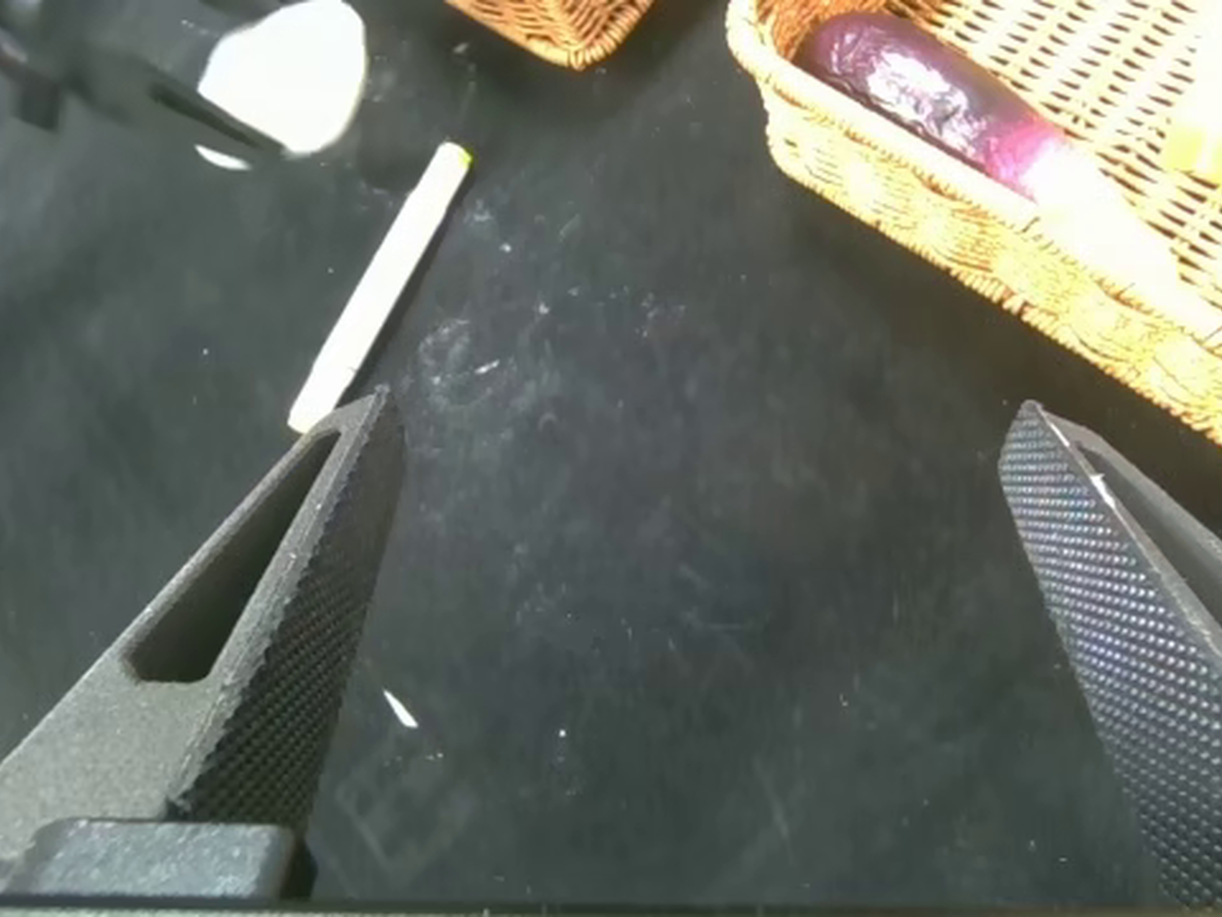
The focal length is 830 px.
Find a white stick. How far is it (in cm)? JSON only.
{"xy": [395, 263], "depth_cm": 39.4}
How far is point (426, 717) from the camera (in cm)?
33.8
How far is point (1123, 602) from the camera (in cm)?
9.9
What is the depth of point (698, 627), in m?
0.306
